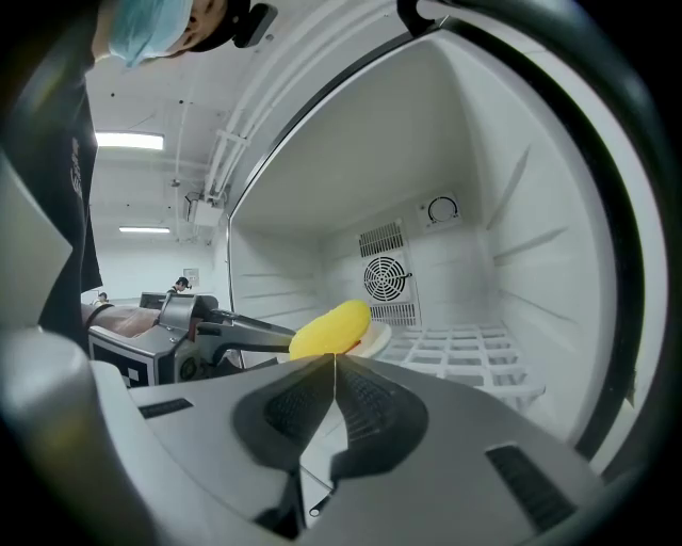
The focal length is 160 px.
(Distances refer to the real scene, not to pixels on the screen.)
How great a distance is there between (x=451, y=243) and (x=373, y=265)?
0.140 m

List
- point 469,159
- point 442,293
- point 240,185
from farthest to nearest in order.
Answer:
1. point 240,185
2. point 442,293
3. point 469,159

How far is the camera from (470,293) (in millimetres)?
198

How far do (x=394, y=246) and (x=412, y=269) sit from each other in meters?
0.051

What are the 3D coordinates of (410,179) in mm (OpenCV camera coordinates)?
(105, -138, 204)

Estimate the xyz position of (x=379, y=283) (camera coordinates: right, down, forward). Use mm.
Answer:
(76, 17, 293)

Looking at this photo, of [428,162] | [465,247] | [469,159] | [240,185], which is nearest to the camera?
[469,159]

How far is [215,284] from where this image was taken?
3.569 meters

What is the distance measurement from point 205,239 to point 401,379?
18.089 ft

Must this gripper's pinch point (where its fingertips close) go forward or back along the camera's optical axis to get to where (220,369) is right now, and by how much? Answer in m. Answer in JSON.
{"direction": "forward", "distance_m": 0.028}

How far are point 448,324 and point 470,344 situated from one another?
9.1cm

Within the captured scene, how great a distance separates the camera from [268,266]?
11.94 inches

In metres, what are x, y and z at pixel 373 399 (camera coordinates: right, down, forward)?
(0.018, 0.064, 0.069)

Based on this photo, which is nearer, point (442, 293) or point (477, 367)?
point (477, 367)

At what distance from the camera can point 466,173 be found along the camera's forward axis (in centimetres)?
16.9

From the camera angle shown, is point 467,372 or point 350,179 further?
point 350,179

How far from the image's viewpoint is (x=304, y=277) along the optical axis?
364 mm

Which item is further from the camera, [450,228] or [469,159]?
[450,228]

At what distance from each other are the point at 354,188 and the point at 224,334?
0.244 meters

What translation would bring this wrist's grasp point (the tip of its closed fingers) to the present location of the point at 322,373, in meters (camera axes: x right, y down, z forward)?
(-0.003, 0.009, -0.015)

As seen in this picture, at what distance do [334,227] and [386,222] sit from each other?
0.398 ft

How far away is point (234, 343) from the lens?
12.8 centimetres

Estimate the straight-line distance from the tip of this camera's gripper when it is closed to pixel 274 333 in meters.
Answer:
0.075

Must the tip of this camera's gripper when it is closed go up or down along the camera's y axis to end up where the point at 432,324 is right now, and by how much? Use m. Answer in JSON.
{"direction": "down", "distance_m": 0.029}

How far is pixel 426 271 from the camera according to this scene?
0.240 m

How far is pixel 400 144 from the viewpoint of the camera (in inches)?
5.60

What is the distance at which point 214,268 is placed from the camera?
3.609m
